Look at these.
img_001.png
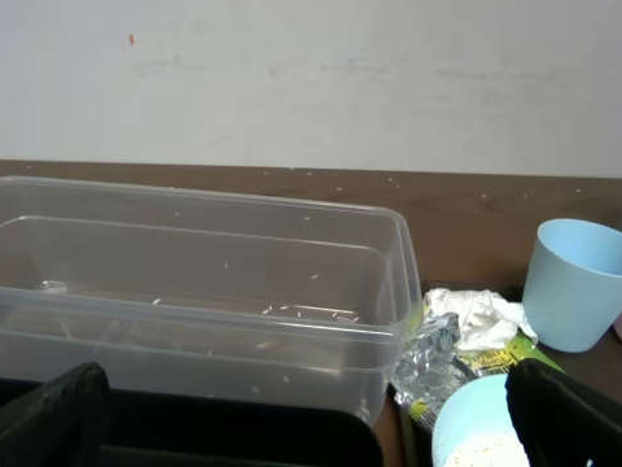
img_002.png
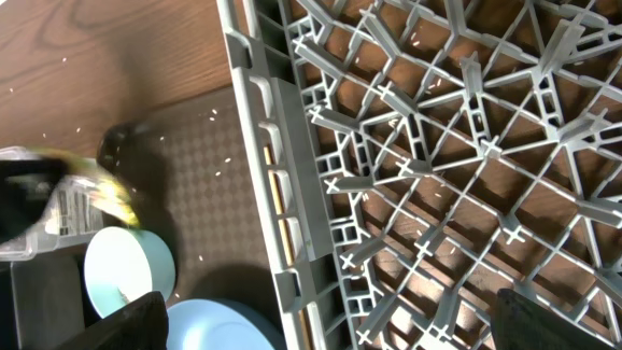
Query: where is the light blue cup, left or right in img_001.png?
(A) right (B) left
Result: (A)
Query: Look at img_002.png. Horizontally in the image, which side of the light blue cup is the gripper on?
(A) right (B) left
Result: (A)
